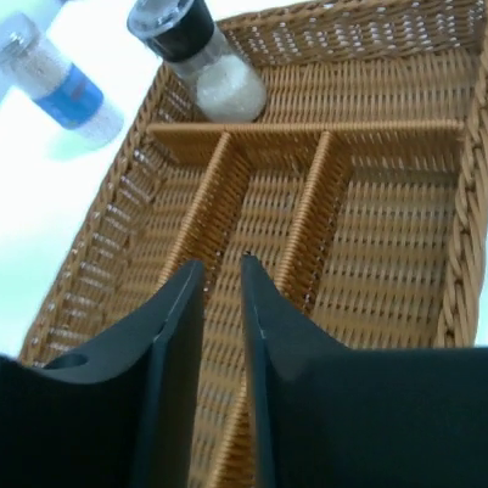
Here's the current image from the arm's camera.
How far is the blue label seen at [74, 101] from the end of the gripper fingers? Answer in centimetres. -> It's 39.9 cm.
